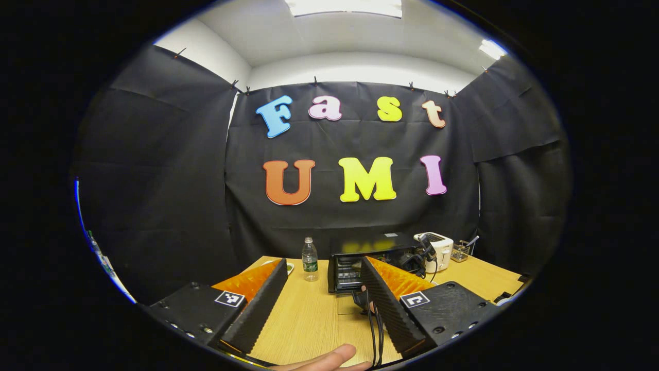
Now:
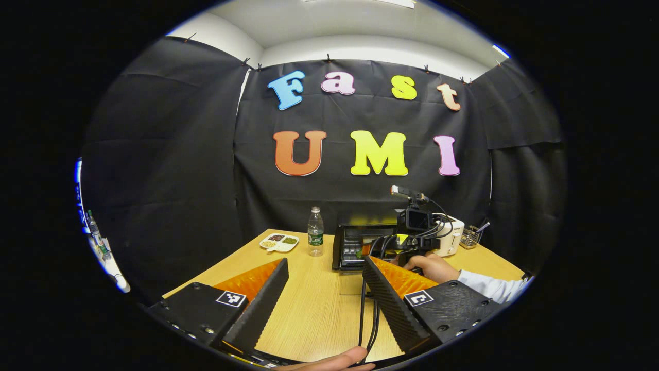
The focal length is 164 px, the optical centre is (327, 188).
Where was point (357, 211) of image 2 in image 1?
[348, 239]
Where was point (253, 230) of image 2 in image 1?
[247, 258]
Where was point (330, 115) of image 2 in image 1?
[318, 143]
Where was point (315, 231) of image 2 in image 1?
[309, 259]
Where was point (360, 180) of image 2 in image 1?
[349, 206]
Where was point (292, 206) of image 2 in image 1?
[285, 235]
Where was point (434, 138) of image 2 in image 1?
[421, 159]
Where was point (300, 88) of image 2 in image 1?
[288, 115]
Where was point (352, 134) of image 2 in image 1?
[340, 161]
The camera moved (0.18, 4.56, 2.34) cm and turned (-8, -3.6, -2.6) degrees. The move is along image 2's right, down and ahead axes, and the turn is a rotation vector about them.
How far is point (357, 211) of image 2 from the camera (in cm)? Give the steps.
In image 1: (348, 239)
Lens distortion: too large to triangulate
Depth ~ 86.7 cm
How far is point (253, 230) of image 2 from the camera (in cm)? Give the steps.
In image 1: (247, 258)
Lens distortion: too large to triangulate
Depth ~ 92.1 cm
